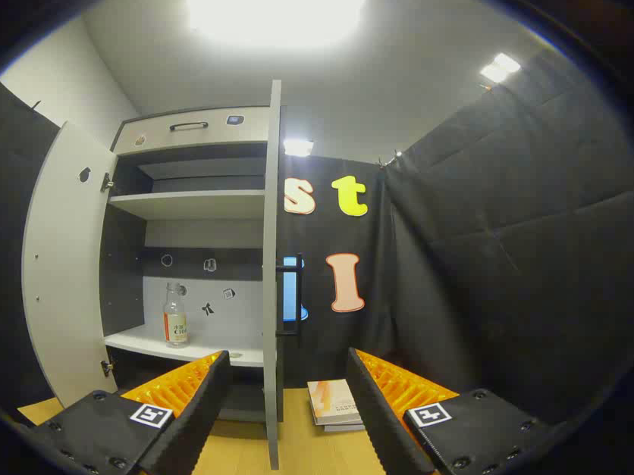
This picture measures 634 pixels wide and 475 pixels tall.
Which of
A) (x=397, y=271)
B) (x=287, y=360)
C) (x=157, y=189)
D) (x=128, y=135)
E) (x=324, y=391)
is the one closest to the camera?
(x=128, y=135)

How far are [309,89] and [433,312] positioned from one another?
2183 mm

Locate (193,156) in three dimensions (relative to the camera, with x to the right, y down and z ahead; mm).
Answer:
(-364, -288, 624)

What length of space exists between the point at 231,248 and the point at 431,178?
3.118 ft

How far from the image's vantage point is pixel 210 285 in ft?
2.441

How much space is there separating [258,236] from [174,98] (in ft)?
7.594

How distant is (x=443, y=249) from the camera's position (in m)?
0.916

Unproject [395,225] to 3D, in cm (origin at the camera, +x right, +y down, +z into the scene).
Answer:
(43.3, -7.8, 127.1)

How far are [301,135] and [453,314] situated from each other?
2.497 metres

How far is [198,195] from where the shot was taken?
1.791 feet

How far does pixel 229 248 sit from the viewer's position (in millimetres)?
780

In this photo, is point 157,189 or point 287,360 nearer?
point 157,189

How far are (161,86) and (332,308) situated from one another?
105.28 inches

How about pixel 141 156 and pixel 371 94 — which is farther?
pixel 371 94

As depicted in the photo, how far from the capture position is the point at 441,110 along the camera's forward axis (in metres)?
1.864

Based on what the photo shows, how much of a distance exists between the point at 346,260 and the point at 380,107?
6.178 feet

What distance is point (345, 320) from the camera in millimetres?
1075

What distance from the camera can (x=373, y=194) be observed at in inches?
55.14

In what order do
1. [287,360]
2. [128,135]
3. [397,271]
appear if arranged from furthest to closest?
[397,271]
[287,360]
[128,135]

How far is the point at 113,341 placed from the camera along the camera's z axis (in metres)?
0.421

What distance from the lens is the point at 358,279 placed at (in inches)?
46.08

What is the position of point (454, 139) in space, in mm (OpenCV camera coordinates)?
(635, -504, 872)

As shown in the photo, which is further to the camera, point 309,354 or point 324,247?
point 324,247
